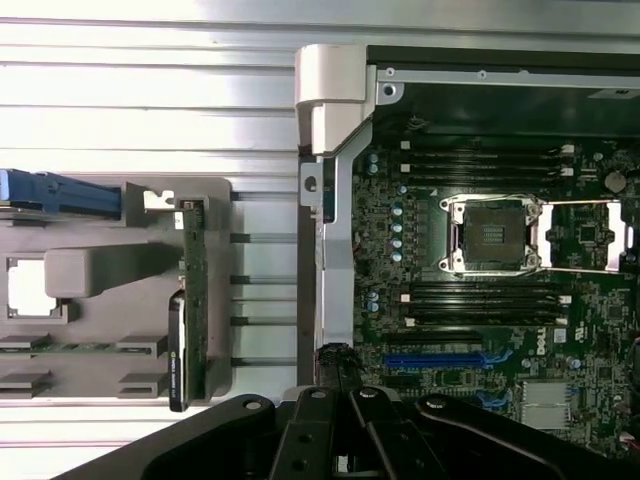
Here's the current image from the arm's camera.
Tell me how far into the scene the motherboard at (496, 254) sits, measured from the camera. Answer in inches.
14.3in.
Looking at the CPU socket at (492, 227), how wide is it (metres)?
0.079m.
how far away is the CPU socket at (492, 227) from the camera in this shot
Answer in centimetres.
36.1cm.
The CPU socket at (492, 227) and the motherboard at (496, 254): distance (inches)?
1.0in.
